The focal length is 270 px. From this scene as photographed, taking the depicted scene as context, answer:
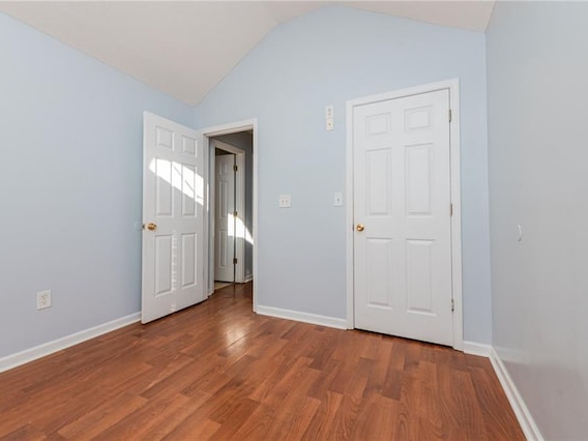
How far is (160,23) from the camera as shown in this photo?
7.63ft

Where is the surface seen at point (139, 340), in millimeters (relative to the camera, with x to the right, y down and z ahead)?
(-1260, 971, 2200)

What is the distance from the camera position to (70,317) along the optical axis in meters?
2.13

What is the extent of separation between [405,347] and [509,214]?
120 centimetres

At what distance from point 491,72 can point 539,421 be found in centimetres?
202

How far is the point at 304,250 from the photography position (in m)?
2.64

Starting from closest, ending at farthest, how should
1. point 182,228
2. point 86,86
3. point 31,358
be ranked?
point 31,358, point 86,86, point 182,228

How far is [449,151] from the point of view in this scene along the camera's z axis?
6.88ft

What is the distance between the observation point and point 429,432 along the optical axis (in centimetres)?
124

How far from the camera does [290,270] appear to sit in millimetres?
2703

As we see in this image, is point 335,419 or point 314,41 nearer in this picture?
point 335,419

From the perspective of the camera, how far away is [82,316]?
2.20m

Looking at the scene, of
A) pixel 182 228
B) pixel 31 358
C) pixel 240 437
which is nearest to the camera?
pixel 240 437

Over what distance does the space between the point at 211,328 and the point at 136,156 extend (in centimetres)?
179

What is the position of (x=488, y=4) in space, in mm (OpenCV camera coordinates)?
(1272, -1417, 1796)

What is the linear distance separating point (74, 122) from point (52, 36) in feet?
2.04

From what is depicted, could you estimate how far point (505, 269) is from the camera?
5.28 feet

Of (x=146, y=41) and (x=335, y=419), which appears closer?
(x=335, y=419)

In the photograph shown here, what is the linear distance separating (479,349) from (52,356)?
308 centimetres

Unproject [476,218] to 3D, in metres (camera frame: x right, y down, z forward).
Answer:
(1.35, -0.01, 2.02)

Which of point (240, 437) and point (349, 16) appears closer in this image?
point (240, 437)

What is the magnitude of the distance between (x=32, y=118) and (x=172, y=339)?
1.93m

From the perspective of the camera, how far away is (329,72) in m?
2.55
